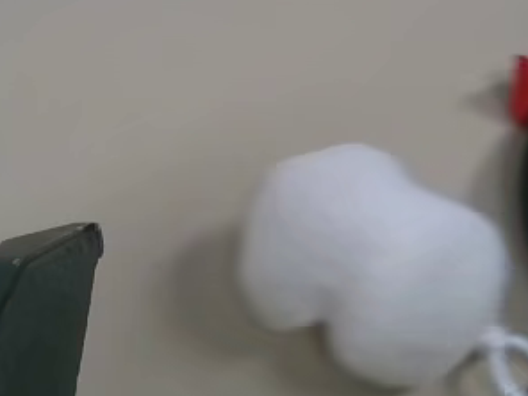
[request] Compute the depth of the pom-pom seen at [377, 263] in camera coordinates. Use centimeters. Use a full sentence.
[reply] The pom-pom seen at [377, 263] is at a depth of 17 cm.
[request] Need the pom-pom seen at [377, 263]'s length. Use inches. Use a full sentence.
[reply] The span of the pom-pom seen at [377, 263] along its longest direction is 3 in.
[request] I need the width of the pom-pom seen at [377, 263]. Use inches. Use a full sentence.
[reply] Measured across, the pom-pom seen at [377, 263] comes to 2 in.
